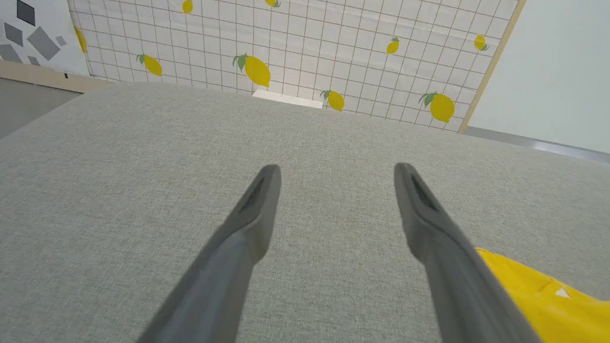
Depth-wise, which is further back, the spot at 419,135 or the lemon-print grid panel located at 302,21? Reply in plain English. I think the lemon-print grid panel located at 302,21.
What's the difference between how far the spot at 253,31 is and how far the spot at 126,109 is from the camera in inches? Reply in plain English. It's 18.5 inches deeper.
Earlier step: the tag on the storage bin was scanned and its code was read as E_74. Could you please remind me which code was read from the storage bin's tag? E_74
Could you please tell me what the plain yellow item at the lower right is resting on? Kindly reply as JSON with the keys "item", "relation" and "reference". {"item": "plain yellow item", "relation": "on", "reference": "grey surface"}
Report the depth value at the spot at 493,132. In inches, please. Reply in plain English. The depth is 42.9 inches.
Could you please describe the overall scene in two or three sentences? Two blurry gripper fingers reach in from the bottom over a wide, mostly empty grey surface. A yellow item is partly visible at the lower right. At the back stands a white panel with a dark grid and a pattern of lemons.
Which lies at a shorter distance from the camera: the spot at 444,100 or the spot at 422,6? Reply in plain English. The spot at 422,6.
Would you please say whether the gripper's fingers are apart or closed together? Apart
